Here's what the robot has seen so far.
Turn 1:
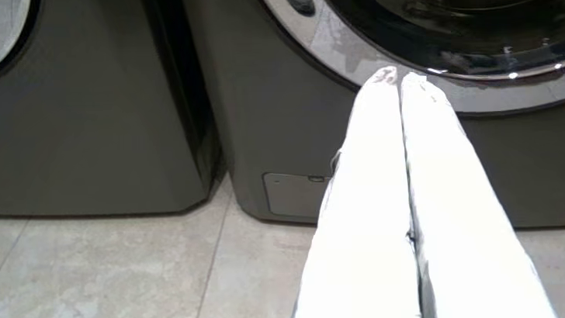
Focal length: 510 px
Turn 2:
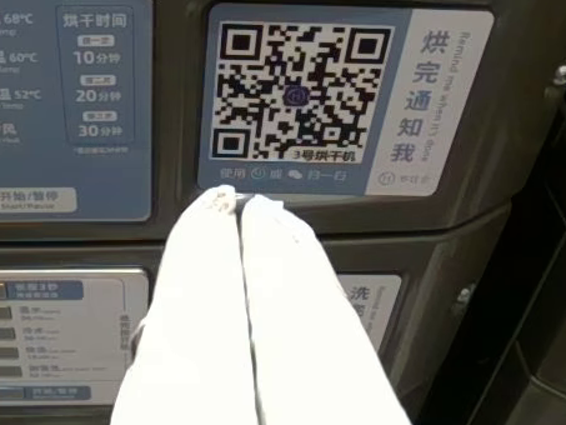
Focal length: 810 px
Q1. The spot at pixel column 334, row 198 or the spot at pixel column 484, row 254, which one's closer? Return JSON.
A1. {"value": "spot at pixel column 334, row 198"}

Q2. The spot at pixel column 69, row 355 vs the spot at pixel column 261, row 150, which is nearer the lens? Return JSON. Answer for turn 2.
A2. {"value": "spot at pixel column 261, row 150"}

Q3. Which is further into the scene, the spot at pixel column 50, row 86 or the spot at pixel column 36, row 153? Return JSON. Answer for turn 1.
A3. {"value": "spot at pixel column 36, row 153"}

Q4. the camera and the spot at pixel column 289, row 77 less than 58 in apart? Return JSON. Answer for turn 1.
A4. {"value": true}

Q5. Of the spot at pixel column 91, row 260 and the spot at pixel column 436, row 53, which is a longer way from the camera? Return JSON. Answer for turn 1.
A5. {"value": "spot at pixel column 91, row 260"}

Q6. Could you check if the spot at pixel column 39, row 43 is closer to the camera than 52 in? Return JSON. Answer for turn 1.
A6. {"value": true}

